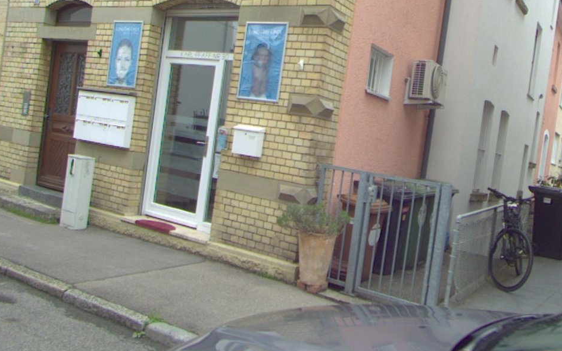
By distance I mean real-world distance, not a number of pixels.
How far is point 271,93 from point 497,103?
19.0ft

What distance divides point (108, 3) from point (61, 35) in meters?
1.17

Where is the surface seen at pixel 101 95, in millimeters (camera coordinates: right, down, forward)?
(-2432, -1068, 8362)

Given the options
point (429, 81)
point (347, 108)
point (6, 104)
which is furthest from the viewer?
point (6, 104)

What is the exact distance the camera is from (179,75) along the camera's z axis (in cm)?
984

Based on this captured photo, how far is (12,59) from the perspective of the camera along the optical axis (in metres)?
9.97

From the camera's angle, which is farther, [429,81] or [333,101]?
[429,81]

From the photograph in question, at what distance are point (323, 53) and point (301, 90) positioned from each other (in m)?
0.46

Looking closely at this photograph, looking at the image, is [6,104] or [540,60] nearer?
[6,104]

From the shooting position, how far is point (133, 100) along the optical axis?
26.3 ft

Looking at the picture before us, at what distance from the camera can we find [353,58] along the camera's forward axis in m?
6.73

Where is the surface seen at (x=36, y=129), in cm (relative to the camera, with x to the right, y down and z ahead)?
(-377, -70, 962)

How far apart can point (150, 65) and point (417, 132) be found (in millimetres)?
3989

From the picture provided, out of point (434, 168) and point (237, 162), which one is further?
point (434, 168)

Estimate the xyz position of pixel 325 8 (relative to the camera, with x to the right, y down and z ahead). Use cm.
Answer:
(49, -173, 624)

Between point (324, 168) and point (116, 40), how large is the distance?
3.76 metres

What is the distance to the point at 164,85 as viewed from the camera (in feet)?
26.8

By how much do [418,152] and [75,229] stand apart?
503 centimetres

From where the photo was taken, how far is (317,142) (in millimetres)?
6308

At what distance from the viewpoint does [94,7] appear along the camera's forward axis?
8680mm

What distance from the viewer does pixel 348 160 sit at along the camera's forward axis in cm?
701

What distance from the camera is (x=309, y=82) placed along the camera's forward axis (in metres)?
6.34

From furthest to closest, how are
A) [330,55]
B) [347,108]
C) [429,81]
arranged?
[429,81] → [347,108] → [330,55]
